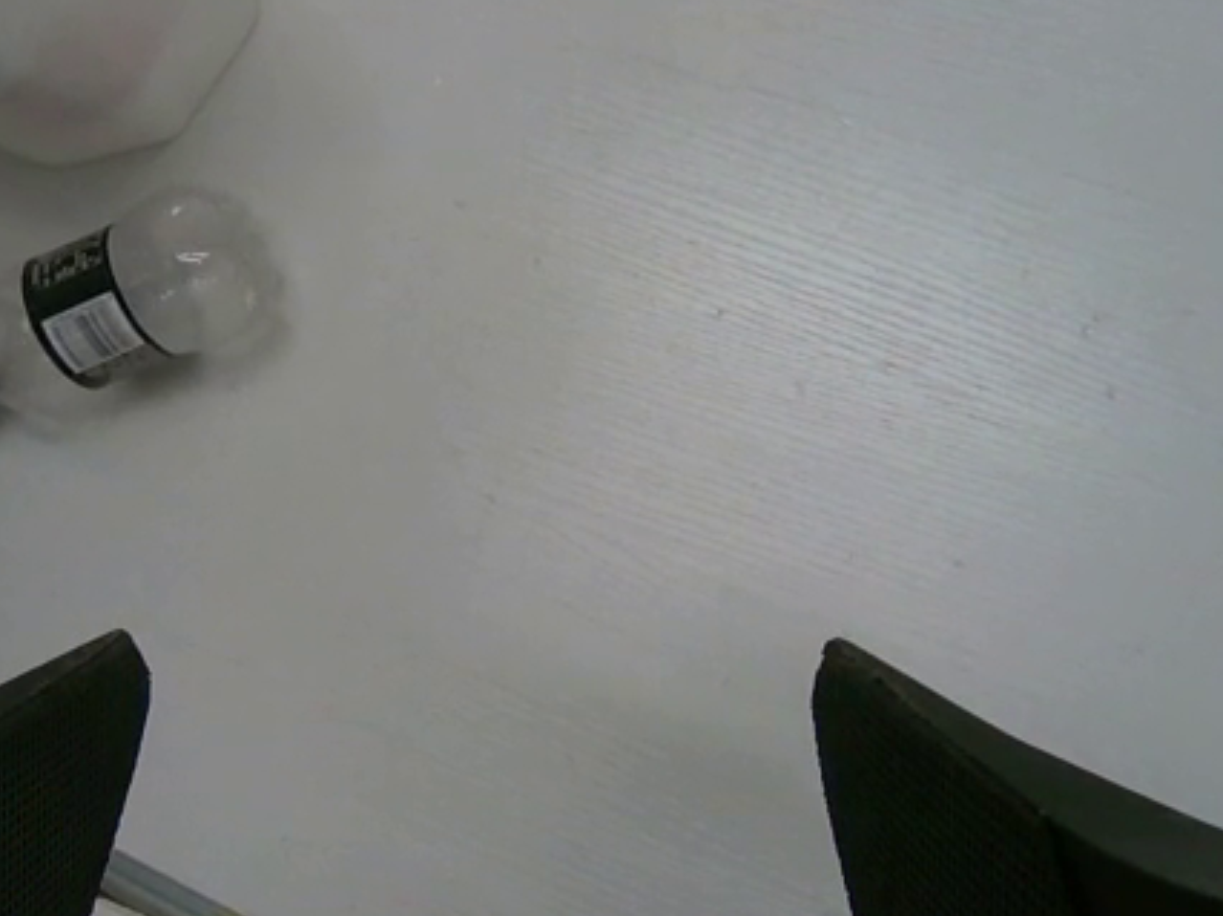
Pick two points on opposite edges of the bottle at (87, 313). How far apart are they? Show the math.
Physical size ≈ 5.5 cm
Opposite edges: (59, 248), (116, 379)
Size in pixels = √((116 − 59)² + (379 − 248)²) = 143 px
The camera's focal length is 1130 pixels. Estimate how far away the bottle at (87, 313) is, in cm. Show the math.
Depth = focal length × physical size ÷ size in pixels = 1130 × 5.5 ÷ 143 = 43.5 cm
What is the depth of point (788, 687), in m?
0.416
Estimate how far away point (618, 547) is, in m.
0.435
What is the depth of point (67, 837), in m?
0.124
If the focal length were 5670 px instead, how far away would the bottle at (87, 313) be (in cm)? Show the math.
Depth = focal length × physical size ÷ size in pixels = 5670 × 5.5 ÷ 143 = 218.1 cm
